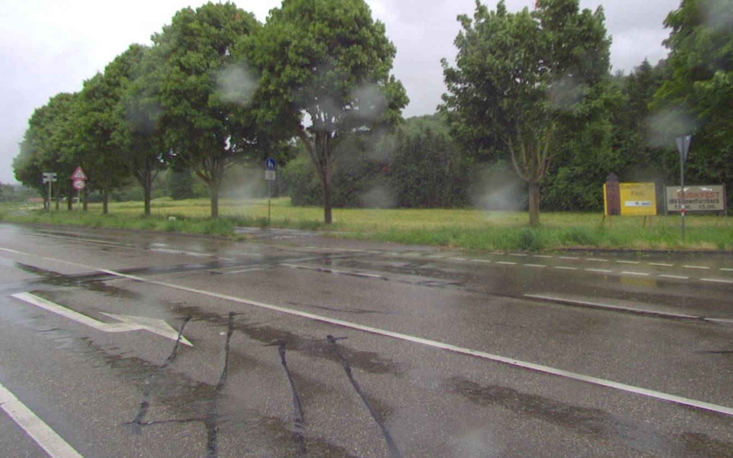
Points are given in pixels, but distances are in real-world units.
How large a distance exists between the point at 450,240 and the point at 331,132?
9899 millimetres

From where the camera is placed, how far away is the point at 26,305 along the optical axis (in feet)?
25.6

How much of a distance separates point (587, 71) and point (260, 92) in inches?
512

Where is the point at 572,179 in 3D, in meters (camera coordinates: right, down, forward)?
(17.30, -4.04, 45.02)

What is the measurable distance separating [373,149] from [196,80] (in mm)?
9895

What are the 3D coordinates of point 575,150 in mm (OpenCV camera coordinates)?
(7858, -2880, 20085)

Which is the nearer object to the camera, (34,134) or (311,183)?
(34,134)

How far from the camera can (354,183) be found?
6838cm

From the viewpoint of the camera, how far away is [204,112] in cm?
2799

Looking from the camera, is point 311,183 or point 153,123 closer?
point 153,123

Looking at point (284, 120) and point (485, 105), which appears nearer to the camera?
point (485, 105)

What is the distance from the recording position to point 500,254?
610 inches

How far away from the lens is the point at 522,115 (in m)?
19.5

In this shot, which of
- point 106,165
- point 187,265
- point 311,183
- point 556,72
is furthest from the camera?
point 311,183

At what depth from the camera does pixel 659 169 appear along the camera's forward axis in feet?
132

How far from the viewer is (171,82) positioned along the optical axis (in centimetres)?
2740

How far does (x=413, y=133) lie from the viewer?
6067 cm

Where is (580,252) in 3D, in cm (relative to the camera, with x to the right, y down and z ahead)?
(579, 61, 1469)

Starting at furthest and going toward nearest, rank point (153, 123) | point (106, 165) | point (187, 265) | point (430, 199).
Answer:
point (430, 199)
point (106, 165)
point (153, 123)
point (187, 265)

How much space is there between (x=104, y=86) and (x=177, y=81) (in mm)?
11852

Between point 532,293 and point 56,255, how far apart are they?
1592 centimetres

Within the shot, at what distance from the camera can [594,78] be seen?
1984cm

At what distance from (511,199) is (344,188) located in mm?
24757
